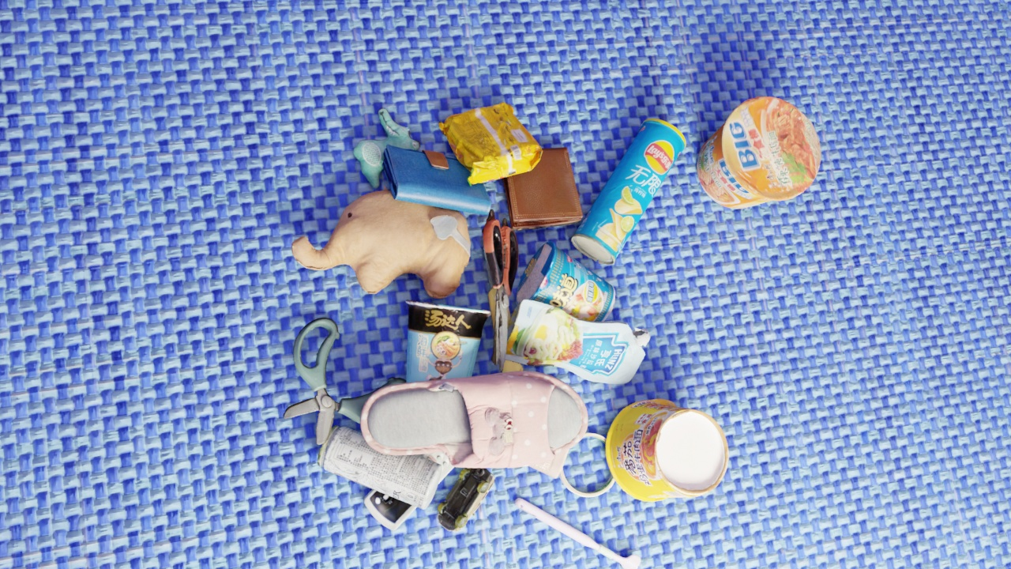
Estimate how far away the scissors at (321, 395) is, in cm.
92.0
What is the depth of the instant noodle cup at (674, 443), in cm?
95.9
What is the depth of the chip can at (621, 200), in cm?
102.8
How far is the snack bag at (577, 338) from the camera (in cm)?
96.8
